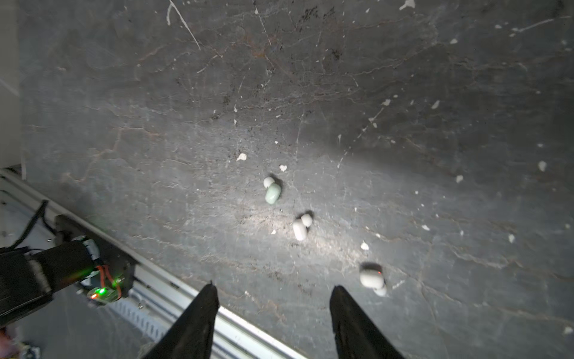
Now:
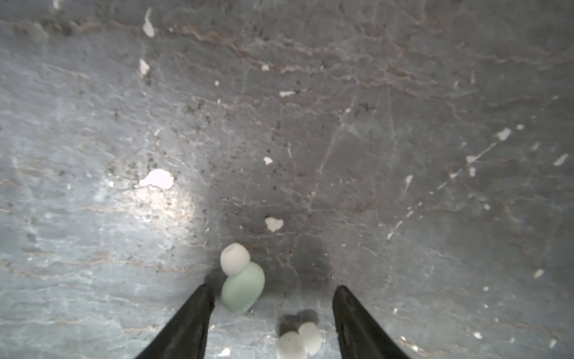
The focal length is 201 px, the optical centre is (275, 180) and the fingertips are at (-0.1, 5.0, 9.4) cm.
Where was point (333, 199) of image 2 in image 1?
[305, 153]
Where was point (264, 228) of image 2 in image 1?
[280, 170]
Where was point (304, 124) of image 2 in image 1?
[286, 125]
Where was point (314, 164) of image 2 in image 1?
[294, 139]
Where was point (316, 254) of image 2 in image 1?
[304, 179]
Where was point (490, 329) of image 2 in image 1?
[434, 222]
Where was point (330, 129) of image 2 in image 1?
[297, 124]
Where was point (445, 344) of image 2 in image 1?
[400, 233]
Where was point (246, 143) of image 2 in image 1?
[267, 137]
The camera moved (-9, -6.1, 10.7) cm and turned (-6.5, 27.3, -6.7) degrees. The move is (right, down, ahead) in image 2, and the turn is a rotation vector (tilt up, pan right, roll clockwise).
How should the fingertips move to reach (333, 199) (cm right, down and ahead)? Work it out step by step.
In image 1: (305, 153)
Lens distortion: small
Without the rotation = (305, 153) rotated by (6.5, -27.3, 6.7) degrees = (211, 125)
Disparity in x = 211 - 333 = -122 px
Pixels from centre = 211 - 275 = -64 px
Depth = (focal length * move right - pixels from centre * move ahead) / disparity = (201 * (-9) - (-64) * 10.7) / (-122) = (-1809 - (-684.8)) / (-122) = -1124.2 / (-122) = 9.2 cm
Right of the camera = (x - centre x) * depth / focal length = (333 - 275) * 9.2 / 201 = 2.7 cm
Down from the camera = (y - centre y) * depth / focal length = (199 - 180) * 9.2 / 201 = 0.9 cm
From the fingertips = (right, down, depth) - fingertips = (2.7, 0.9, 9.2) - (-0.1, 5.0, 9.4) = (2.8, -4.1, -0.2) cm
Between the fingers? no
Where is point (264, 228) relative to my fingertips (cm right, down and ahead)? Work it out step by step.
In image 1: (280, 170)
Lens distortion: small
Without the rotation = (280, 170) rotated by (6.5, -27.3, 6.7) degrees = (180, 139)
Disparity in y = 139 - 228 = -89 px
Pixels from centre = 139 - 180 = -41 px
Depth = (focal length * move down - pixels from centre * move ahead) / disparity = (201 * (-6.1) - (-41) * 10.7) / (-89) = (-1226.1 - (-438.7)) / (-89) = -787.4 / (-89) = 8.8 cm
Right of the camera = (x - centre x) * depth / focal length = (264 - 275) * 8.8 / 201 = -0.5 cm
Down from the camera = (y - centre y) * depth / focal length = (228 - 180) * 8.8 / 201 = 2.1 cm
From the fingertips = (right, down, depth) - fingertips = (-0.5, 2.1, 8.8) - (-0.1, 5.0, 9.4) = (-0.4, -2.9, -0.6) cm
Between the fingers? no
